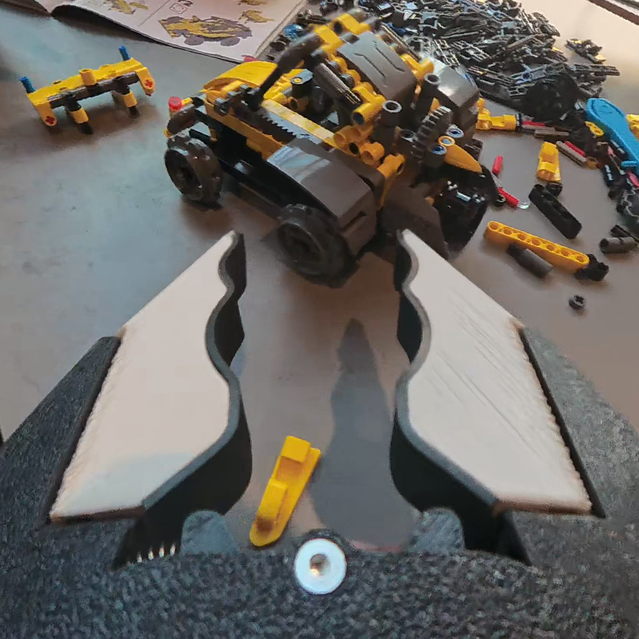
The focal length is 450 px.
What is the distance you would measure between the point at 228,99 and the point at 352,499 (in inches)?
7.22

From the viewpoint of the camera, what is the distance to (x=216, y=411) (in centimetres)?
7.7

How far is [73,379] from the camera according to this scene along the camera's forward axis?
8.3cm

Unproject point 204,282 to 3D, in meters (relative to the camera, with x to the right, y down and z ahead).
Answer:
(-0.028, -0.009, 0.108)

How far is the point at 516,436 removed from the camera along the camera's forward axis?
0.240ft

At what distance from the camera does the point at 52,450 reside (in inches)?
2.79

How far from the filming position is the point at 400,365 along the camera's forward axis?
0.208 m

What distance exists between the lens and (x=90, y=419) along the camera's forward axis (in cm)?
7.5

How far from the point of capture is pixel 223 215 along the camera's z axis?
250 mm

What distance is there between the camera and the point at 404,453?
7.6 cm

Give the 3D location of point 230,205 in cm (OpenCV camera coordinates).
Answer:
(-5.1, -6.7, 25.4)

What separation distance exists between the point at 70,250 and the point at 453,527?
0.766 feet

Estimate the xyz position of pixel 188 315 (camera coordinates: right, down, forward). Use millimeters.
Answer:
(-29, -1, 98)

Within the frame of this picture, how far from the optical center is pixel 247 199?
0.257 metres
